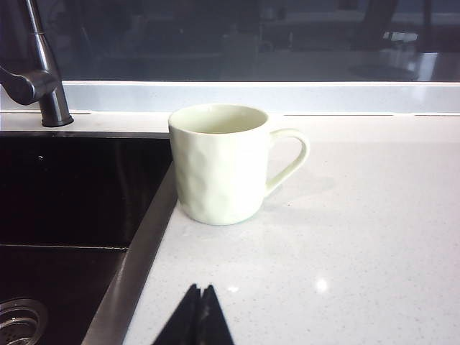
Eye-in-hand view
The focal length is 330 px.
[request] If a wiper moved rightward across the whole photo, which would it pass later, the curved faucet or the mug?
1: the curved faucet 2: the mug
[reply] 2
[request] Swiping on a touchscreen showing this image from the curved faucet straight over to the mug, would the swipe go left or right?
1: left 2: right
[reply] 2
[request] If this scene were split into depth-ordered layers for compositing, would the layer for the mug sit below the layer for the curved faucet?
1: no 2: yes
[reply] 1
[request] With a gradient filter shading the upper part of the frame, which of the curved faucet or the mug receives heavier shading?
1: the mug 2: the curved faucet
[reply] 2
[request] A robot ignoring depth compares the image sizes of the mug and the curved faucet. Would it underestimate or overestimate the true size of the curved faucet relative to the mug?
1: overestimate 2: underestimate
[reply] 2
